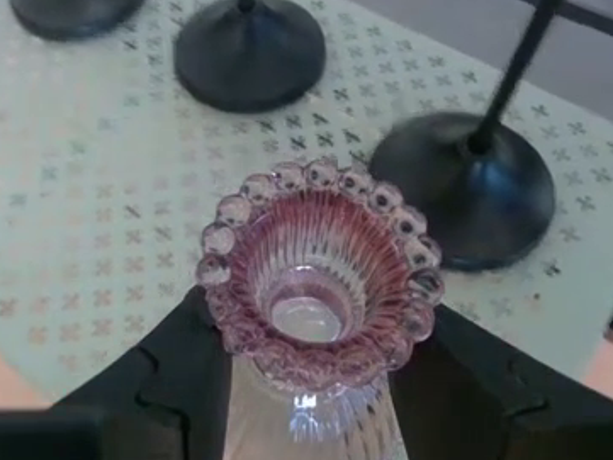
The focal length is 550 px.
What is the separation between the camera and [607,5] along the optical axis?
161.0 cm

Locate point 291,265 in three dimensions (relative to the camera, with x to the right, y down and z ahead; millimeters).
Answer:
(-3, 6, 93)

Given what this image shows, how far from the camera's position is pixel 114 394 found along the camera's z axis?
6.1 cm

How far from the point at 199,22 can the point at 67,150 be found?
0.257 feet

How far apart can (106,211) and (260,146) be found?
64 millimetres

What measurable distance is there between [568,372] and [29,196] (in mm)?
198

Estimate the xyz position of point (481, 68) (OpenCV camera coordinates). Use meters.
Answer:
(0.074, -0.069, 0.240)

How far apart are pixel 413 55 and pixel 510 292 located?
11.2 cm

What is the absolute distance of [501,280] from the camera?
0.643ft

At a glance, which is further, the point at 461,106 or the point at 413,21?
the point at 413,21

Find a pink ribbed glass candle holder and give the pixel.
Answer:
(311,299)

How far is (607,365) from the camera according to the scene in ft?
0.997

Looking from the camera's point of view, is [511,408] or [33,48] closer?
[511,408]

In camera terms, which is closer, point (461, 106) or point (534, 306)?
point (534, 306)

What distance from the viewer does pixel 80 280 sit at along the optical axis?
0.188 meters

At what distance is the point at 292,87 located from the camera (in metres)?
0.225

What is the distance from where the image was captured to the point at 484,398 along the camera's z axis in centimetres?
6.8

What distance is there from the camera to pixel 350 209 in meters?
0.087
